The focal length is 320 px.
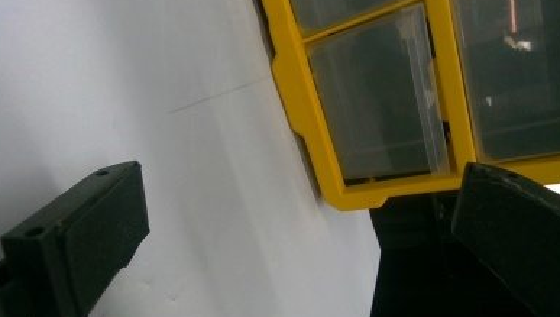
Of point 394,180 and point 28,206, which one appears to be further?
point 394,180

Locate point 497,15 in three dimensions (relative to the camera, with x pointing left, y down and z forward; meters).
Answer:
(-0.128, -0.085, 0.189)

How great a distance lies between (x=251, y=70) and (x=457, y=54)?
0.432 feet

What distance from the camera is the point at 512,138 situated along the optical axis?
0.688 ft

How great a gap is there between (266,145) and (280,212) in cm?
4.5

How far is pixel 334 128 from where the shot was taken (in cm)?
24.8

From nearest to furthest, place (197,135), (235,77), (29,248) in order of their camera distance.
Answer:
(29,248) → (197,135) → (235,77)

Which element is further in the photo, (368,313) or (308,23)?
(368,313)

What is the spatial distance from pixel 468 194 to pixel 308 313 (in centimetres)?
17.1

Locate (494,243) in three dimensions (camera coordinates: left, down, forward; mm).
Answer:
(-54, 21, 79)

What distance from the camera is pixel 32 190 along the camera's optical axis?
0.085 meters

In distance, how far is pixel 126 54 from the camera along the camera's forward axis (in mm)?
122

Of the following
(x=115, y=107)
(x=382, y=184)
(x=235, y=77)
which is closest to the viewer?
(x=115, y=107)

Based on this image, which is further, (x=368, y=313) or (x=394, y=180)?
(x=368, y=313)

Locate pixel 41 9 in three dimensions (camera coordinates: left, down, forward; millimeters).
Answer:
(74, -46, 96)

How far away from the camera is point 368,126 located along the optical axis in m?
0.238

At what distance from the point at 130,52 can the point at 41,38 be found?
33 mm

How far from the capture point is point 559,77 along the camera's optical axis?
0.190 metres

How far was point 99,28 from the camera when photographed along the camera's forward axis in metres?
0.113

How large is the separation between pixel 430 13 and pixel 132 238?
0.671ft

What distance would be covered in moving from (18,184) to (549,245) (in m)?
0.129

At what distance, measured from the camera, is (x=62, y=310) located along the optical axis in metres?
0.054

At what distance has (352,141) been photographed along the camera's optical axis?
0.247 metres
